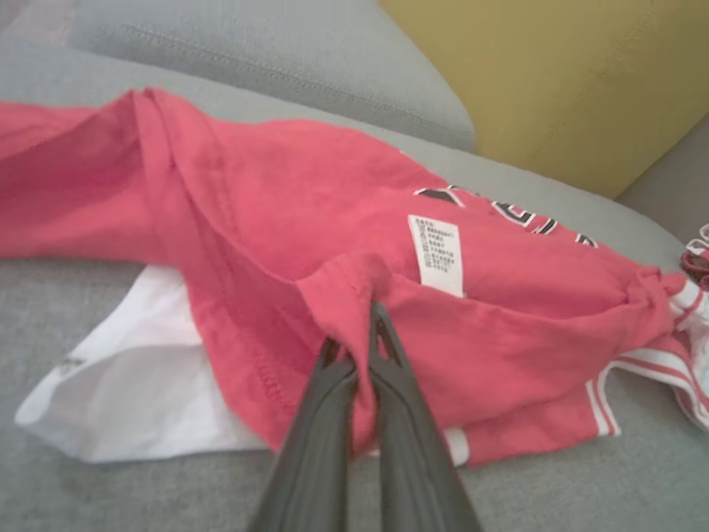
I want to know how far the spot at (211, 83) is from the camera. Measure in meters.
0.260 meters from the camera.
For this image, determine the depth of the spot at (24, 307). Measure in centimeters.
Its depth is about 10.5 centimeters.
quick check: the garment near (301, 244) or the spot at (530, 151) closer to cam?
The garment near (301, 244) is closer to the camera.
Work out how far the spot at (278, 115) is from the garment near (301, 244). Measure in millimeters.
Close to 166 millimeters.
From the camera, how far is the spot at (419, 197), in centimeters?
18.1 centimeters.
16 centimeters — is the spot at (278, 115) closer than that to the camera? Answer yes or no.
no
